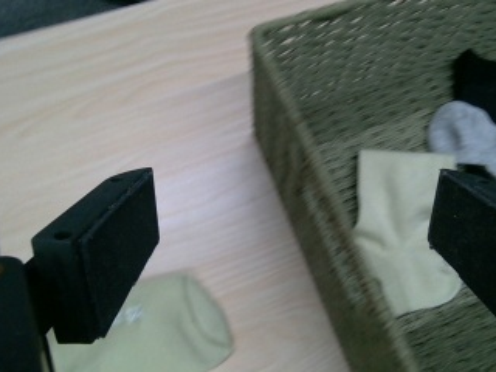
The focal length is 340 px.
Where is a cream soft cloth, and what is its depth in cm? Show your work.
Location: (397, 174)
Endpoints: (401, 153), (410, 311)
Size in the image = √((410 - 401)² + (311 - 153)²) = 158 px
Real size ≈ 12.8 cm
Distance from the camera = focal length · real size / size in the image = 340 · 12.8 / 158 = 27.5 cm
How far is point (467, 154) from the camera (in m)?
0.29
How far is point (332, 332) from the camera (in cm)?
26.1
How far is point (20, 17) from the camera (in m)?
1.12
